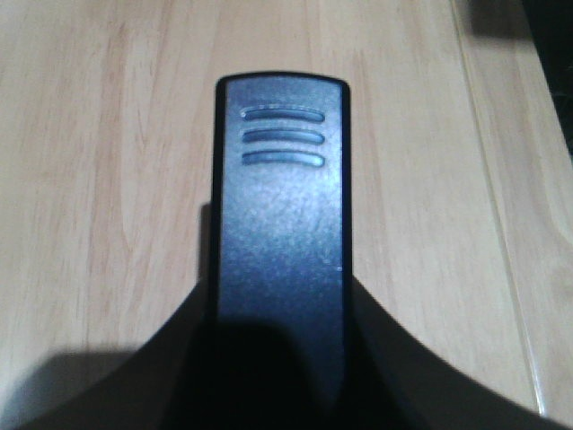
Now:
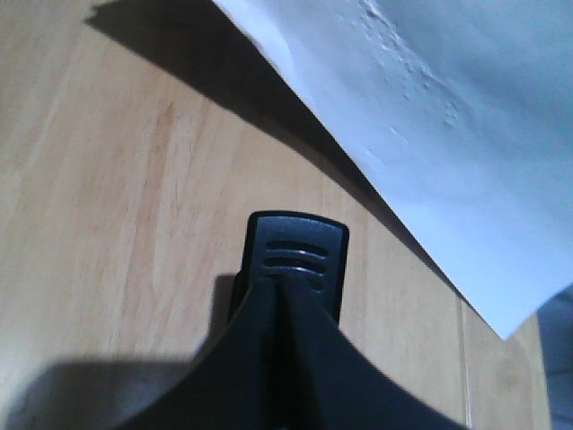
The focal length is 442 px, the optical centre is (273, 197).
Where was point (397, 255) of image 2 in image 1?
[415, 164]
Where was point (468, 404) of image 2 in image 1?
[523, 324]
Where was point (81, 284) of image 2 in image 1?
[34, 241]
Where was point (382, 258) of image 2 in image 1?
[397, 170]
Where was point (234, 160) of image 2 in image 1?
[206, 79]
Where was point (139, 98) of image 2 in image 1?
[83, 22]
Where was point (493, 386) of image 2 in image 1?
[550, 300]
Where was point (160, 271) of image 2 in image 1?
[131, 215]
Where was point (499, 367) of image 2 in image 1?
[554, 277]
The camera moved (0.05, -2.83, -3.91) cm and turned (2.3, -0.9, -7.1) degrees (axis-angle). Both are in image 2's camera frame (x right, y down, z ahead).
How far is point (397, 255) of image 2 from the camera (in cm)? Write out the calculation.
Match in image 1: (415, 164)
Lens distortion: small
Without the rotation = (415, 164) rotated by (-2.3, 0.9, 7.1) degrees = (424, 200)
Disparity in y = 200 - 255 = -55 px
Pixels from centre = 200 - 197 = 3 px
Depth = (focal length * move down - pixels from centre * move ahead) / disparity = (442 * (-2.83) - 3 * (-3.91)) / (-55) = (-1250.86 - (-11.73)) / (-55) = -1239.13 / (-55) = 22.5 cm
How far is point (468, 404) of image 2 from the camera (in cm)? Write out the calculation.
Match in image 1: (523, 324)
Lens distortion: small
Without the rotation = (523, 324) rotated by (-2.3, 0.9, 7.1) degrees = (517, 376)
Disparity in x = 517 - 468 = 49 px
Pixels from centre = 517 - 273 = 244 px
Depth = (focal length * move right - pixels from centre * move ahead) / disparity = (442 * 0.05 - 244 * (-3.91)) / 49 = (22.1 - (-954.04)) / 49 = 976.14 / 49 = 19.9 cm
